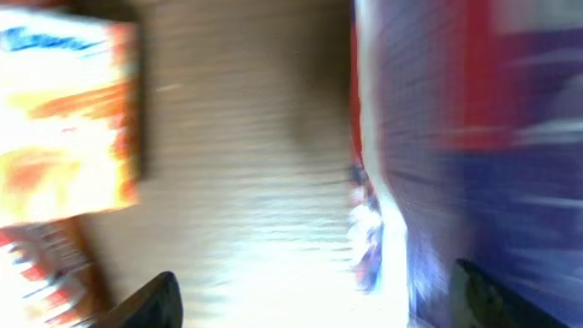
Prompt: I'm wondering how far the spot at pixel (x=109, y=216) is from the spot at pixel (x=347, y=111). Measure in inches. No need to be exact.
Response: 5

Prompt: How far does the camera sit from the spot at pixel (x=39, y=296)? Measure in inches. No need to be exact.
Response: 7

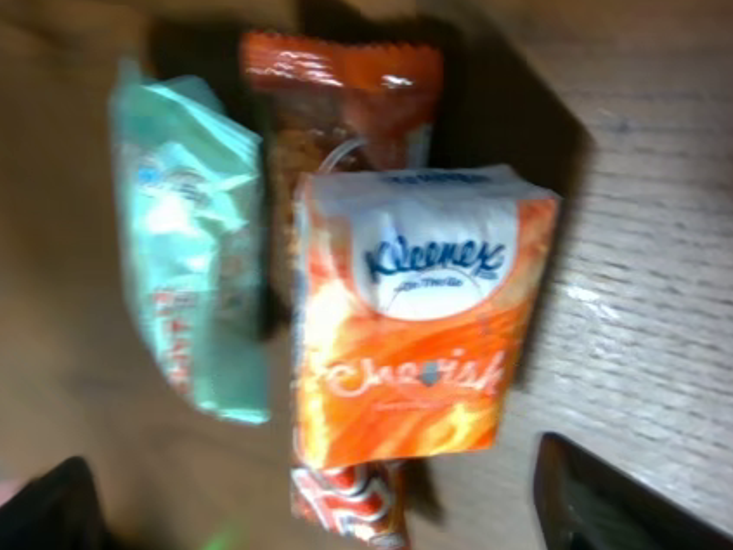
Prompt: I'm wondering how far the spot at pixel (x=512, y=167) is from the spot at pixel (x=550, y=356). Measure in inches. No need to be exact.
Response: 2

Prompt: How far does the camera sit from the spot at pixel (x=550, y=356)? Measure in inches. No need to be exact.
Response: 6

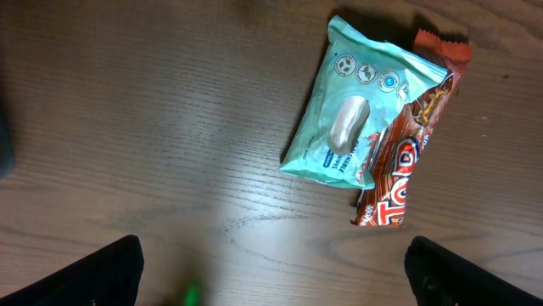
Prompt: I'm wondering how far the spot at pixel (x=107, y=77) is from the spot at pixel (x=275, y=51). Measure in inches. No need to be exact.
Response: 5

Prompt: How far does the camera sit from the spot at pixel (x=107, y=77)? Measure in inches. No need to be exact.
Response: 8

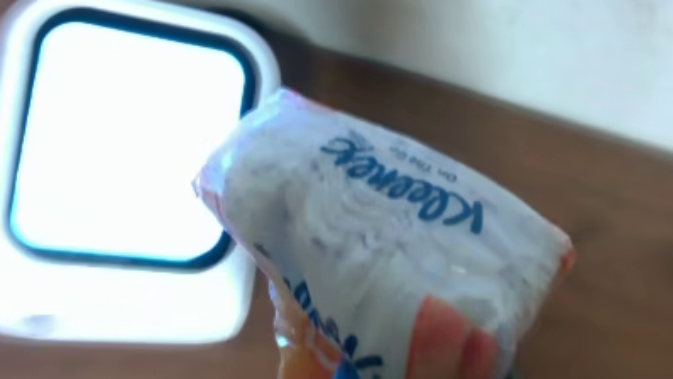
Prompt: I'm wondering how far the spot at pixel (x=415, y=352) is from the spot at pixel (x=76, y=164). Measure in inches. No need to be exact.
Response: 6

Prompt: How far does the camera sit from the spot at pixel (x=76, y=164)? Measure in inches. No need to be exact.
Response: 8

